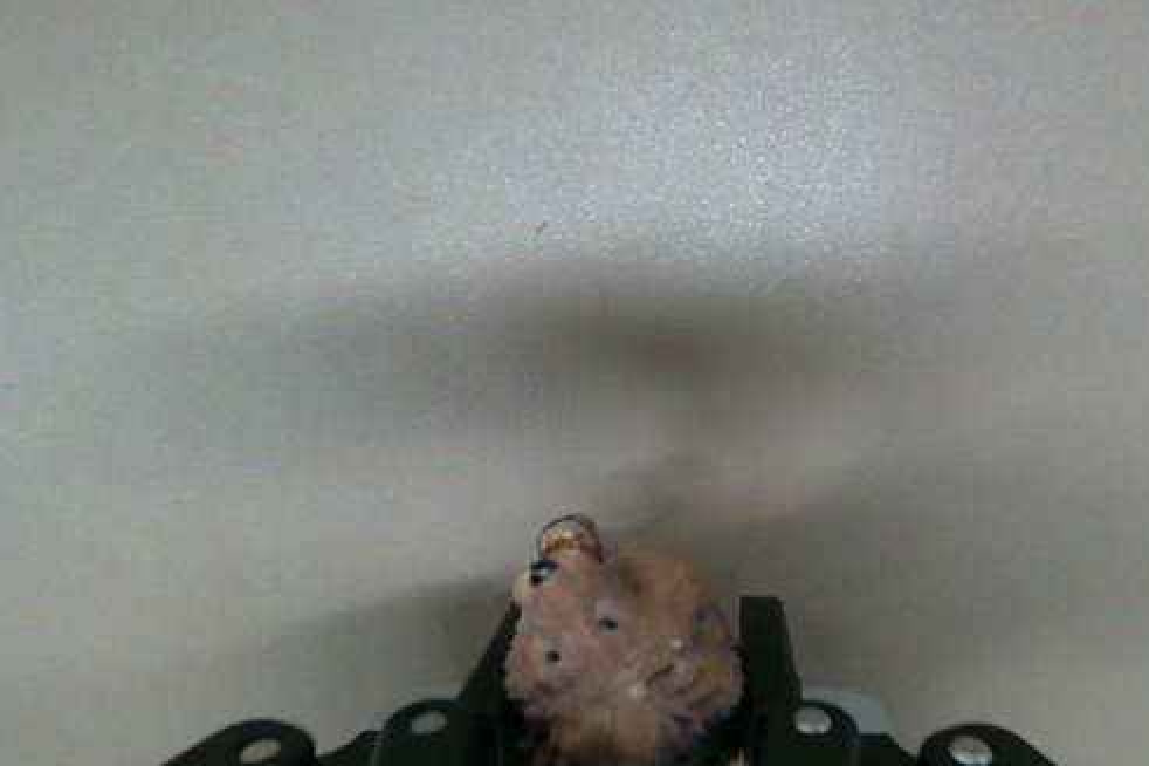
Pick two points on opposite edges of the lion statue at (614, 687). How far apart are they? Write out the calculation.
Actual size ≈ 3.4 cm
Endpoints: (504, 687), (745, 687)
Size in pixels = 745 − 504 = 241 px
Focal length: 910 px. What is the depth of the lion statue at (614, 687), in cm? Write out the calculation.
Depth = focal length × actual size ÷ size in pixels = 910 × 3.4 ÷ 241 = 12.8 cm
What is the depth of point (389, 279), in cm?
17.4
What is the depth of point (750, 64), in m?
0.17
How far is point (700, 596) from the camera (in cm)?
13.3
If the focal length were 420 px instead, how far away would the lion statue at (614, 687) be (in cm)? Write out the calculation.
Depth = focal length × actual size ÷ size in pixels = 420 × 3.4 ÷ 241 = 5.9 cm
